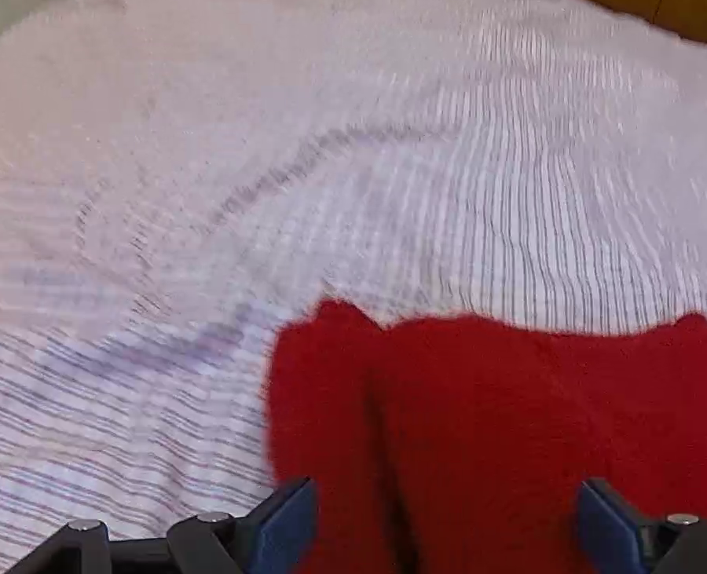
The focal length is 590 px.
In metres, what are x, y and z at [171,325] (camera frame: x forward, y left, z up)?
(0.309, 0.099, -0.019)

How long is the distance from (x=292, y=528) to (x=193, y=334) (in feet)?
0.657

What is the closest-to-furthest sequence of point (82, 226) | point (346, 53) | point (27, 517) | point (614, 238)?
point (27, 517)
point (82, 226)
point (614, 238)
point (346, 53)

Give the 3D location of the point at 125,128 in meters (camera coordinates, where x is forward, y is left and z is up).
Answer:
(0.483, 0.204, 0.143)

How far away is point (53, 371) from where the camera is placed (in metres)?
0.281

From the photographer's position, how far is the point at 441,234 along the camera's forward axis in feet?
1.381

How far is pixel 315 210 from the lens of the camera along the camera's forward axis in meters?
0.417

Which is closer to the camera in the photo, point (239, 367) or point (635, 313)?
point (239, 367)

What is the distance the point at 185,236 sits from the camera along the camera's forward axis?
1.233ft

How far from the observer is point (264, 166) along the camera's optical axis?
453 mm

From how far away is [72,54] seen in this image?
62.6cm

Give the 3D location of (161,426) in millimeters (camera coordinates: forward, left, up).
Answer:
(270, 95, -65)

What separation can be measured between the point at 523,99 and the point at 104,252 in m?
0.500

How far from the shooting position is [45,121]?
0.492m

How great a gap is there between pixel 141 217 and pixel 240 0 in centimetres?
55.8

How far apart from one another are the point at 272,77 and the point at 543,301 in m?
0.379

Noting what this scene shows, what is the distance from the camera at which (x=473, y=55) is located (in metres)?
0.734

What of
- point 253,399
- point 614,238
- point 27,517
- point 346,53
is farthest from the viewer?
point 346,53

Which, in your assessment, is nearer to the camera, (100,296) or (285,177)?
(100,296)

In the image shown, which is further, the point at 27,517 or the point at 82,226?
the point at 82,226

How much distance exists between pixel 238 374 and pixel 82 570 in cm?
21.9

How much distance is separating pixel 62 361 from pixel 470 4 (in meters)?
0.908

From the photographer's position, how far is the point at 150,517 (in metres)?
0.235
